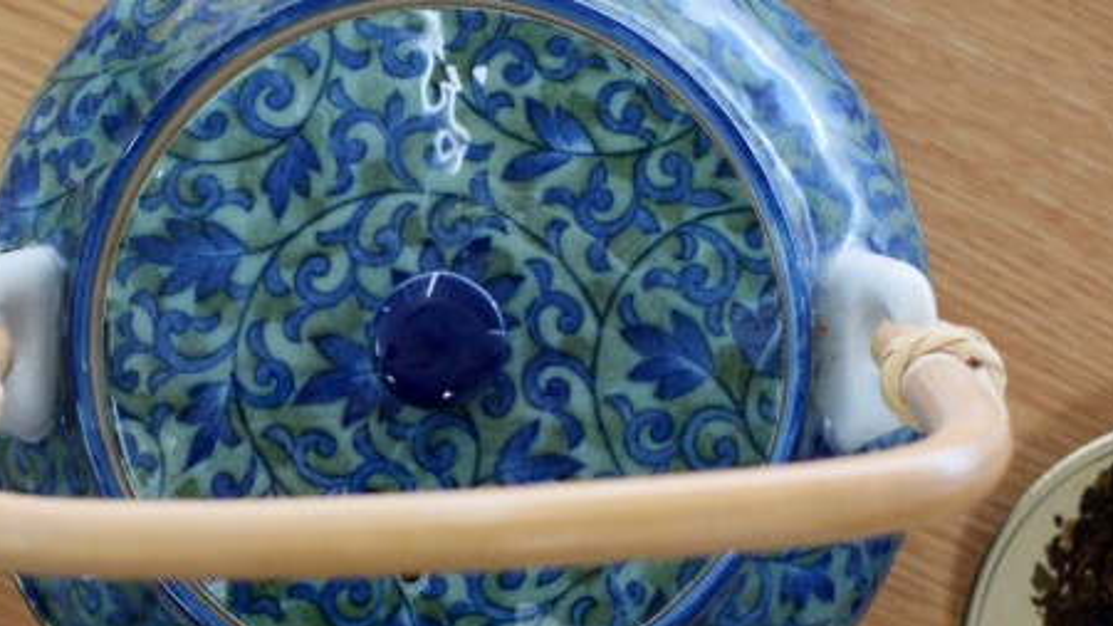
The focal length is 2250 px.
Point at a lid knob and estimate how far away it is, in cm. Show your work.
Pixel: (439, 340)
Edge pixels: (394, 397), (481, 288)
Apparent size = √((481 − 394)² + (397 − 288)²) = 139 px
Physical size ≈ 1.5 cm
Depth = focal length × physical size ÷ apparent size = 2250 × 1.5 ÷ 139 = 24.3 cm
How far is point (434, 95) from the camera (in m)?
0.254
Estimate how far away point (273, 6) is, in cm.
25.4
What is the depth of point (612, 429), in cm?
25.3
